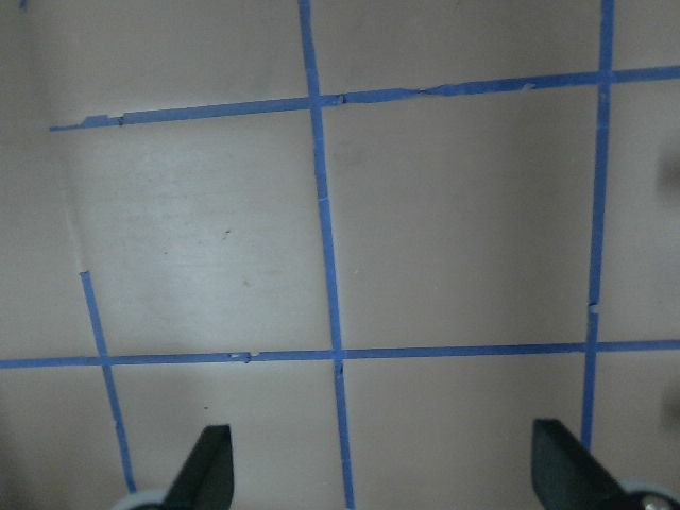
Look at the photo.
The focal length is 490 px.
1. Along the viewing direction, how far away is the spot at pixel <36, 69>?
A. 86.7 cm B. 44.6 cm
B.
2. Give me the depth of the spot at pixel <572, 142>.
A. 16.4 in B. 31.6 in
A.
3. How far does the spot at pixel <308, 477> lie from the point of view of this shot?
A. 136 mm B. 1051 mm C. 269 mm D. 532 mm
D.
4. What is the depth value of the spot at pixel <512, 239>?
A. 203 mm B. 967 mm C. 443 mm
C.
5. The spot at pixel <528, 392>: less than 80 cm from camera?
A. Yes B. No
A.
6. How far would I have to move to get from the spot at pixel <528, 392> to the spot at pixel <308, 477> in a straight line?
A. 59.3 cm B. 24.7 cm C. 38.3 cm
B.
